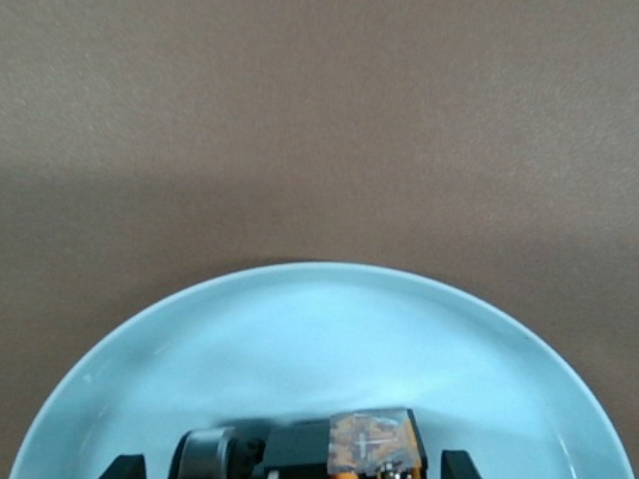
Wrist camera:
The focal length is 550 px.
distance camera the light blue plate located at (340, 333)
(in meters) ~0.158 meters
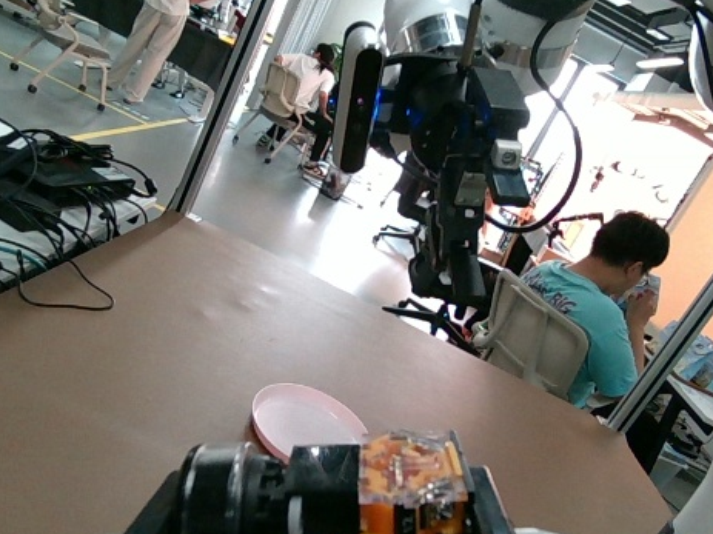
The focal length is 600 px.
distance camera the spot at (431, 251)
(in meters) ~0.493 meters
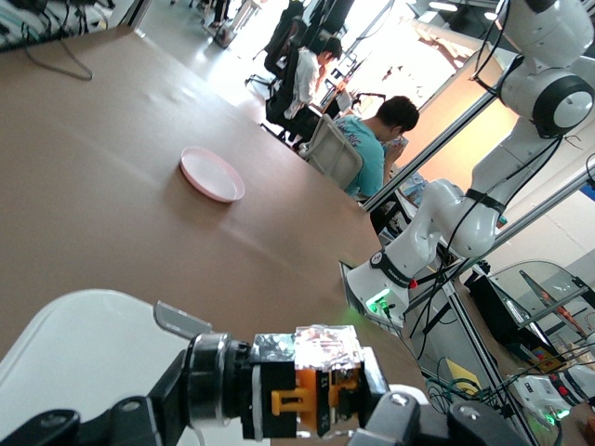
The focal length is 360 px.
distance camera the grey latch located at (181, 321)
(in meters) ~0.226 meters
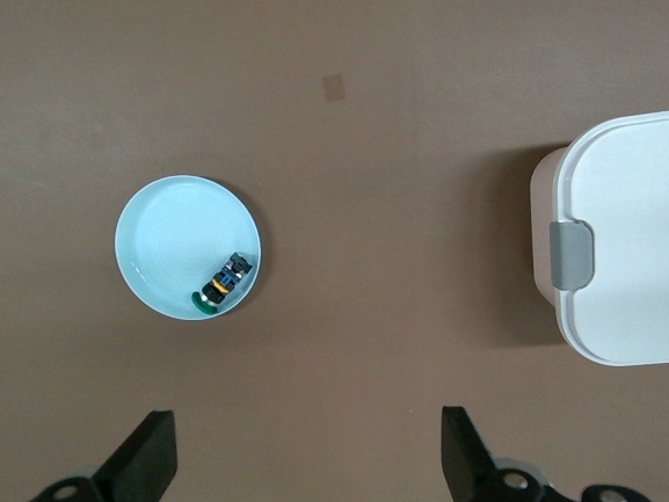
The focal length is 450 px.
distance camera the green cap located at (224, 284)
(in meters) ~0.547 meters
